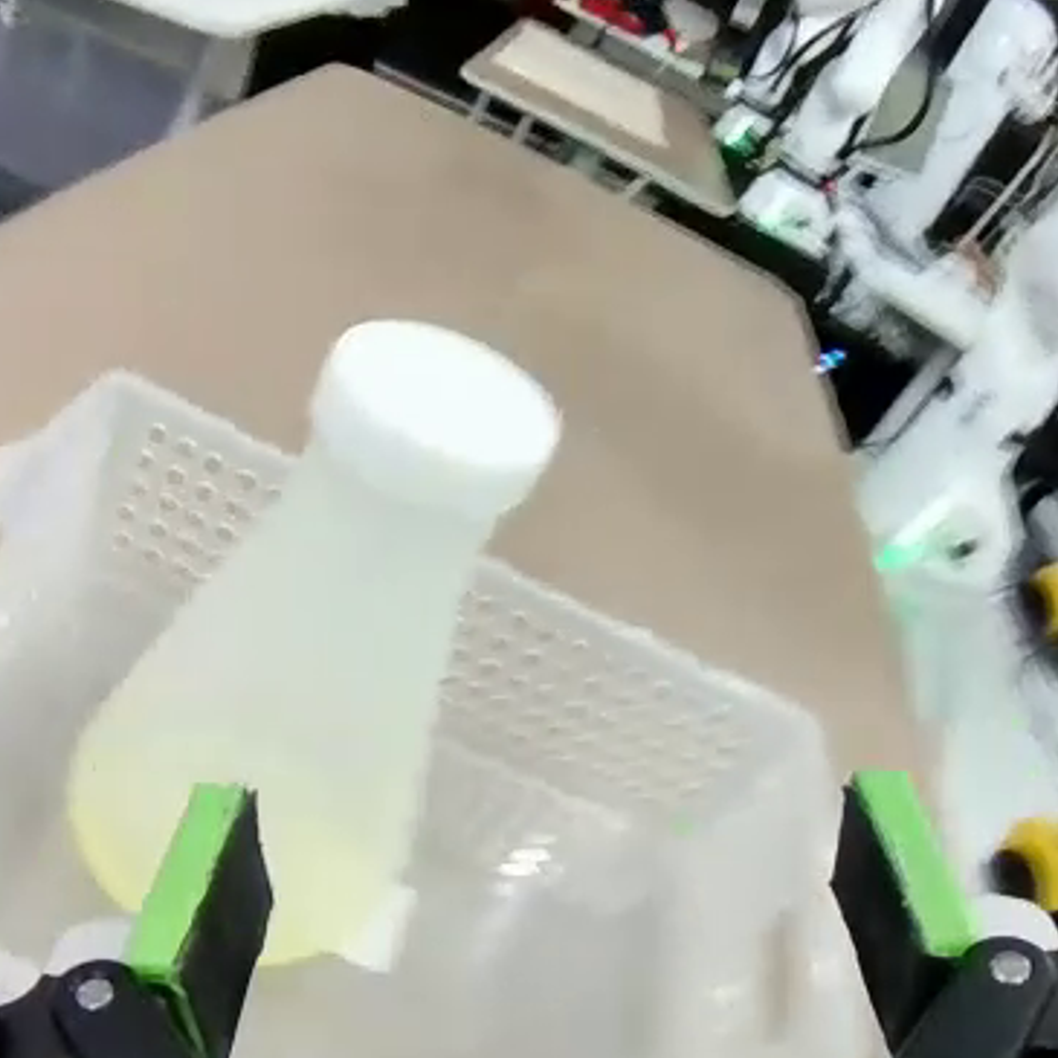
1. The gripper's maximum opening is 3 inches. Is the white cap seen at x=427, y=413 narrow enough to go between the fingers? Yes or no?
Yes.
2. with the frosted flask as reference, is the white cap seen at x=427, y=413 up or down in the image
Up.
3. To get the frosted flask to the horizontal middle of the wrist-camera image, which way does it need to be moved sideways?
Right.
